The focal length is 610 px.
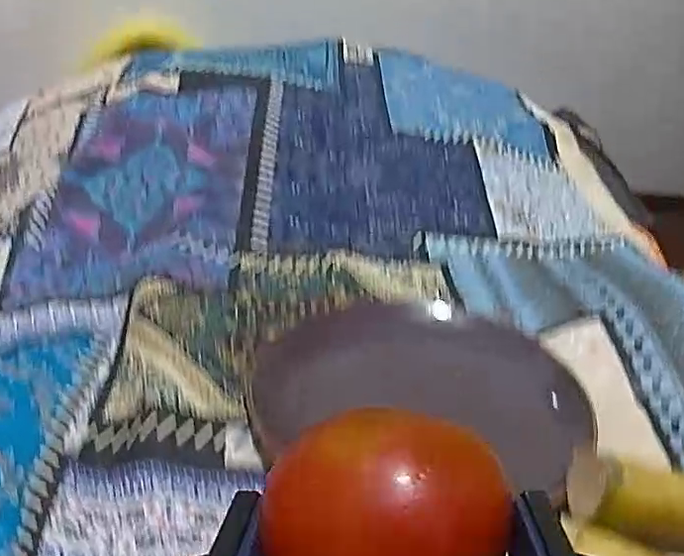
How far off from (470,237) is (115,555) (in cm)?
38.4

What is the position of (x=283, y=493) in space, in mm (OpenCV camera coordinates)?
(-10, 36, 99)

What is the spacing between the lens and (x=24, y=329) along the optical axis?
39.5cm

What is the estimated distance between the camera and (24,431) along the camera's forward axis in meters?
0.295

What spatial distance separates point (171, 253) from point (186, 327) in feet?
0.274

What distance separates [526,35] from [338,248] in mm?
1327

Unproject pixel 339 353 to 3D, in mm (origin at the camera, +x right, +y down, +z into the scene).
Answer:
(-2, 45, 364)

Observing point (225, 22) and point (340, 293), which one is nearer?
point (340, 293)

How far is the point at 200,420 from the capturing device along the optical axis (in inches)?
12.28

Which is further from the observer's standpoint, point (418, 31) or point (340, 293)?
point (418, 31)

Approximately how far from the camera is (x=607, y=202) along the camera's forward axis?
0.626 meters

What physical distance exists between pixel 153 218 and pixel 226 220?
0.197ft

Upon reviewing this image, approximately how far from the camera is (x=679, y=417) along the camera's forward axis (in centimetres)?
32.7

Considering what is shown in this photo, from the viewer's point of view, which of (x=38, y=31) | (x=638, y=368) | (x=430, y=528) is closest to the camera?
(x=430, y=528)

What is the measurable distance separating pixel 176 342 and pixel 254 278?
10.3cm

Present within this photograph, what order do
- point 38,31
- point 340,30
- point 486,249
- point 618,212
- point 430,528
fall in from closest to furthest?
point 430,528 → point 486,249 → point 618,212 → point 38,31 → point 340,30

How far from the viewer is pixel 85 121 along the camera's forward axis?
58.1cm

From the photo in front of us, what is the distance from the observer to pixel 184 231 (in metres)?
0.462

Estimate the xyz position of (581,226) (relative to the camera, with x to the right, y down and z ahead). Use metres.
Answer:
(0.228, -0.053, 0.553)

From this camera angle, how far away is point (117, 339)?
0.380 metres

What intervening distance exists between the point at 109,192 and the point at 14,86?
1.013 meters

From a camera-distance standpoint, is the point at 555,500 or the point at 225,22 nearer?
the point at 555,500

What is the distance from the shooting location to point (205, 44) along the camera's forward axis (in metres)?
1.347
